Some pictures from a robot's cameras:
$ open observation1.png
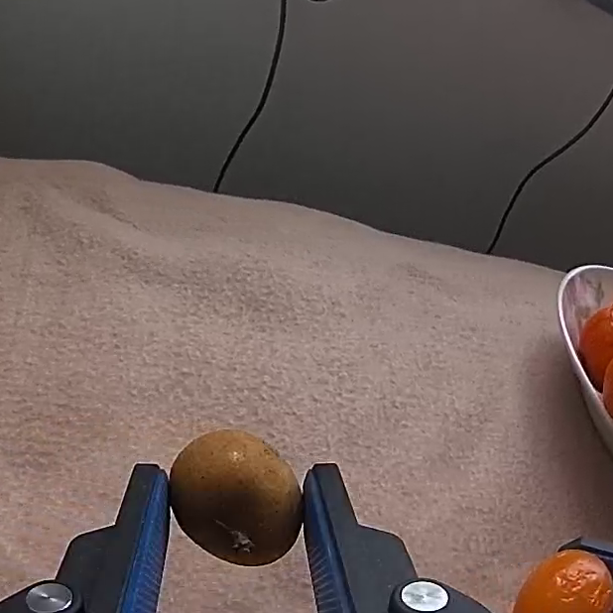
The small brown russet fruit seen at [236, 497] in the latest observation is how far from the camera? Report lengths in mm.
113 mm.
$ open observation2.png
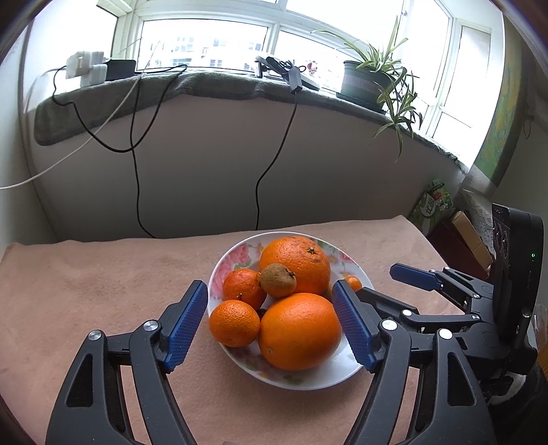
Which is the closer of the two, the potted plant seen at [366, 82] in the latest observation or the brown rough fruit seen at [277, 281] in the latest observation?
The brown rough fruit.
